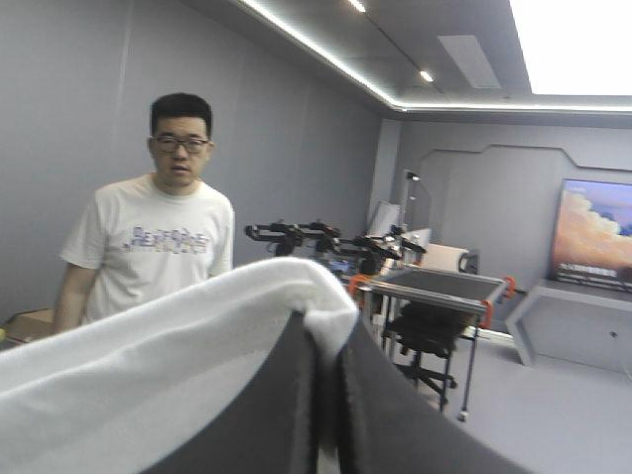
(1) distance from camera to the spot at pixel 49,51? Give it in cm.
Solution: The camera is 206.0 centimetres from the spot at pixel 49,51.
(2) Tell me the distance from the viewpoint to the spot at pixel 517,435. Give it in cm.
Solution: Roughly 305.3 centimetres from the viewpoint.
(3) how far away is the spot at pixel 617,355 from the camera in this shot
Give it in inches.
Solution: I'd estimate 162.0 inches.
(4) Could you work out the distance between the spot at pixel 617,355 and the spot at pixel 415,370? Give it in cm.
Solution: The distance is about 189.4 centimetres.
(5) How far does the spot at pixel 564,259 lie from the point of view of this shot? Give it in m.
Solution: I'd say 4.106 metres.
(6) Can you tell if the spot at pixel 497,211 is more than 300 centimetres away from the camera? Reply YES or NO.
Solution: YES
